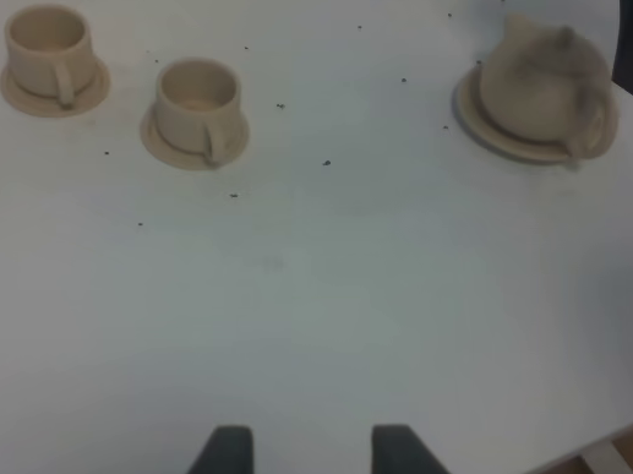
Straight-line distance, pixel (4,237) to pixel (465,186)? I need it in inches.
That's roughly 11.3 in.
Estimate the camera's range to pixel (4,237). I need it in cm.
I'd estimate 41.7 cm.
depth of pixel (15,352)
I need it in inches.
Looks like 14.6 in.
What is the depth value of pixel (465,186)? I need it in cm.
Pixel (465,186) sits about 49.4 cm away.
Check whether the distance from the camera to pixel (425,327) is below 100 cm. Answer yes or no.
Yes.
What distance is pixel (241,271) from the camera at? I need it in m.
The depth is 0.425 m.
